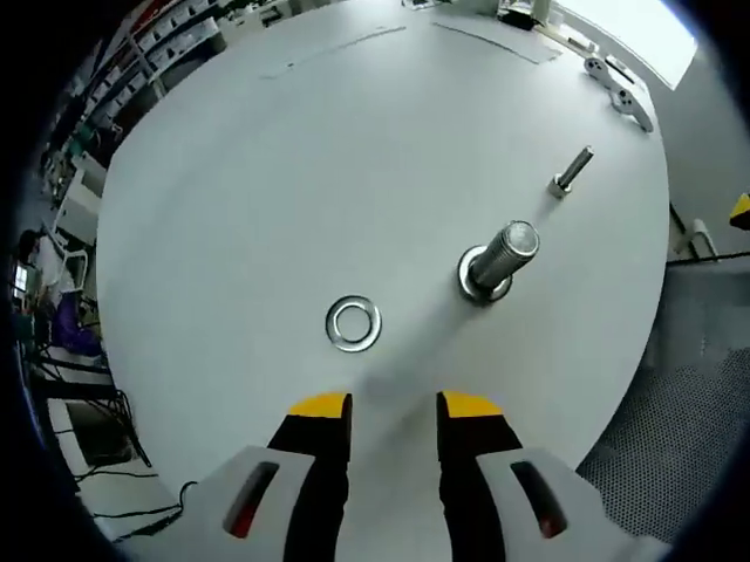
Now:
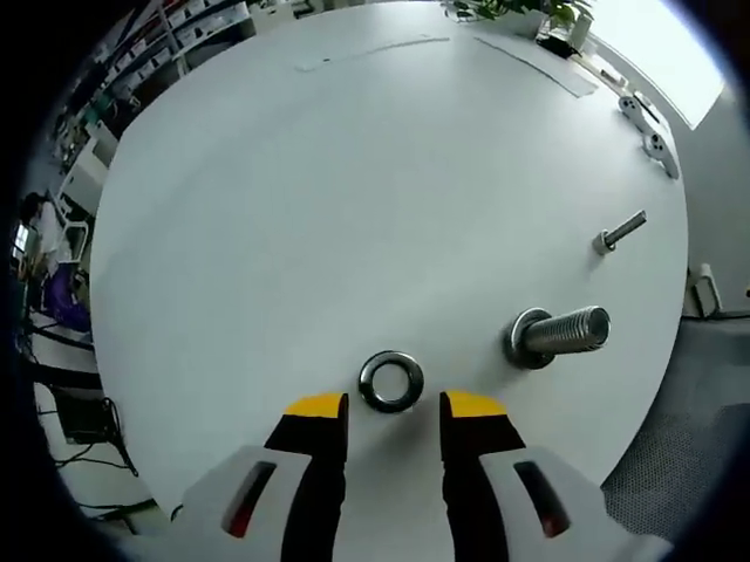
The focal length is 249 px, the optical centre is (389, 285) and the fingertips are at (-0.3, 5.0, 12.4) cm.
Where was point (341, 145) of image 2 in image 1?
[310, 138]
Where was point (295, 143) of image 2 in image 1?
[270, 142]
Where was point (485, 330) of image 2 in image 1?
[439, 274]
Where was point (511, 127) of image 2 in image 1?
[467, 98]
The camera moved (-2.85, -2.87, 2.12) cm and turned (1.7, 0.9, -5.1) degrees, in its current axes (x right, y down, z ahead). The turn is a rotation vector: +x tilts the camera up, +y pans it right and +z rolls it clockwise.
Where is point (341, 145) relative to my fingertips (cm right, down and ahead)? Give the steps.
Match in image 1: (310, 138)
Lens distortion: too large to triangulate
Estimated depth: about 18.3 cm
Right of the camera: about -4.0 cm
Down from the camera: about -11.8 cm
From the fingertips = (right, down, depth) - fingertips = (-4.0, -11.8, 18.3) - (-0.3, 5.0, 12.4) = (-3.7, -16.8, 5.9) cm
Between the fingers? no
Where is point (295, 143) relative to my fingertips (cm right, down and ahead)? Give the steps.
Match in image 1: (270, 142)
Lens distortion: too large to triangulate
Estimated depth: about 18.6 cm
Right of the camera: about -8.4 cm
Down from the camera: about -12.8 cm
From the fingertips = (right, down, depth) - fingertips = (-8.4, -12.8, 18.6) - (-0.3, 5.0, 12.4) = (-8.1, -17.8, 6.2) cm
Between the fingers? no
